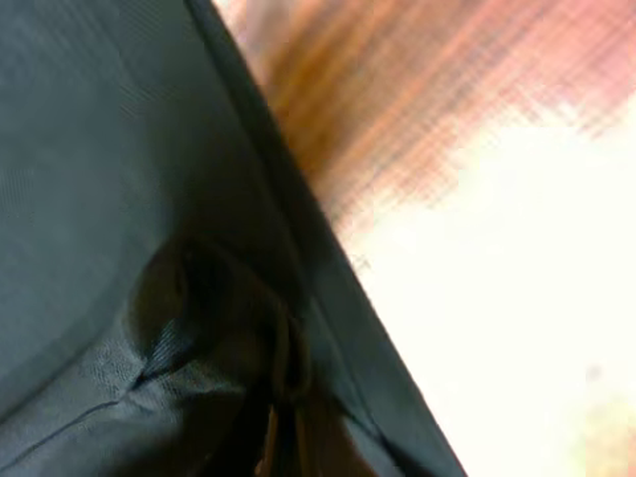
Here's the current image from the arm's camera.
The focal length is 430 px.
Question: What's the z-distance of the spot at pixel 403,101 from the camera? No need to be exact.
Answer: 8 centimetres.

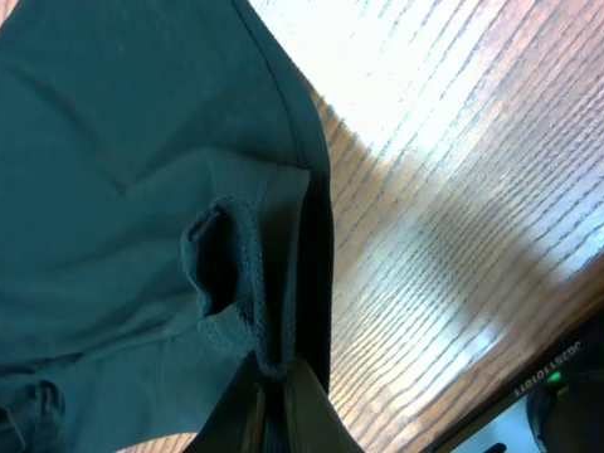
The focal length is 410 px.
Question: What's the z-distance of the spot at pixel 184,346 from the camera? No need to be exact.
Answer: 31 centimetres.

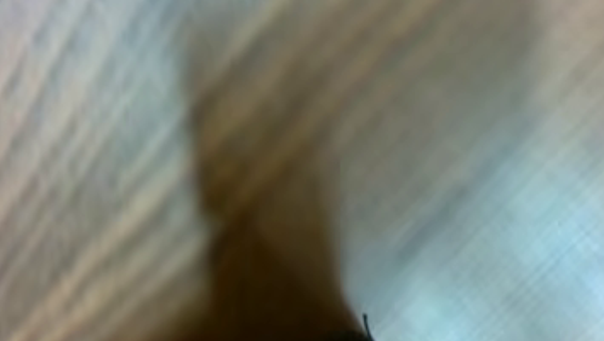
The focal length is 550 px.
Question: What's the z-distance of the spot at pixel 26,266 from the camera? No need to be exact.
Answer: 17 centimetres.

